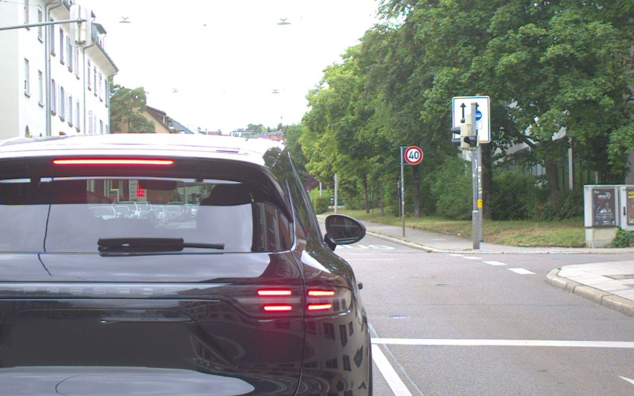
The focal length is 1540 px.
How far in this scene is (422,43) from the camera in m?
53.8

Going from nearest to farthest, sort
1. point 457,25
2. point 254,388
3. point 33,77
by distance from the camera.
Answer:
point 254,388, point 457,25, point 33,77

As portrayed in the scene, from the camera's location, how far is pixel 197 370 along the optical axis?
525 cm

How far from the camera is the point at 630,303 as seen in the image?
1766 centimetres

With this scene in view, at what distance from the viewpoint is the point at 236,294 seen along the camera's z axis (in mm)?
5306

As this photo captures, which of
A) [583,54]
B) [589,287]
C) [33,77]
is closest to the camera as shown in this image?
[589,287]

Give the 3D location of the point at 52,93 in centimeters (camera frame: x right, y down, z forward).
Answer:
(-1270, -499, 7361)

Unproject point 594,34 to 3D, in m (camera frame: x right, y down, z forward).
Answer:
(7.26, -4.26, 40.51)

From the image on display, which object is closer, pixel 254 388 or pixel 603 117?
pixel 254 388

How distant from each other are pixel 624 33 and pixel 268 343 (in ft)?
121

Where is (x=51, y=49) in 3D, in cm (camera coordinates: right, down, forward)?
(-1278, -710, 7397)

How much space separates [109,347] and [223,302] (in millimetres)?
421

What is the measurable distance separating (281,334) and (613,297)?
13700 mm

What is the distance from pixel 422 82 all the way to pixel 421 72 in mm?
948

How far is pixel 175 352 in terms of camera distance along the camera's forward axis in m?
5.33

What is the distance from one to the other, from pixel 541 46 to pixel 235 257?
41026 millimetres

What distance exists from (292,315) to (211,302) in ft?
1.11

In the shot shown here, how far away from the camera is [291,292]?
17.7 ft

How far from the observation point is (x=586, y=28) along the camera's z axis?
40.6 metres

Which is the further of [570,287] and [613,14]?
[613,14]

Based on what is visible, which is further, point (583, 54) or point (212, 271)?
point (583, 54)

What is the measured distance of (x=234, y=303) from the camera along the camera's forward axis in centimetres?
535

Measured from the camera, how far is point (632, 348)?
13918 millimetres
